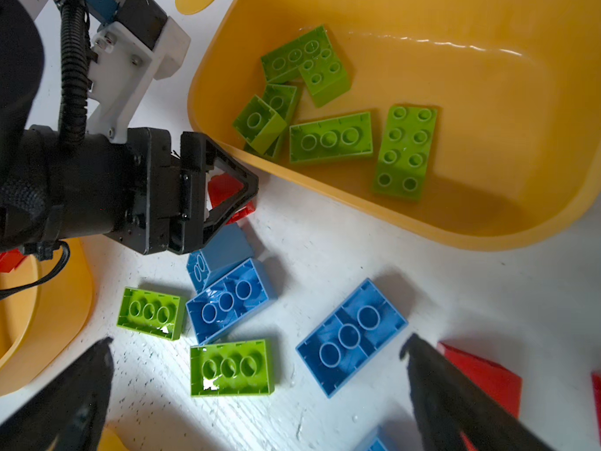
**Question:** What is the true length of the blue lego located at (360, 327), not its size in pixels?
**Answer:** 6.3 cm

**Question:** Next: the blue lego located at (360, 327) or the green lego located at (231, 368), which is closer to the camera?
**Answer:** the blue lego

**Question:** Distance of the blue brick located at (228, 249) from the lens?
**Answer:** 23.0 cm

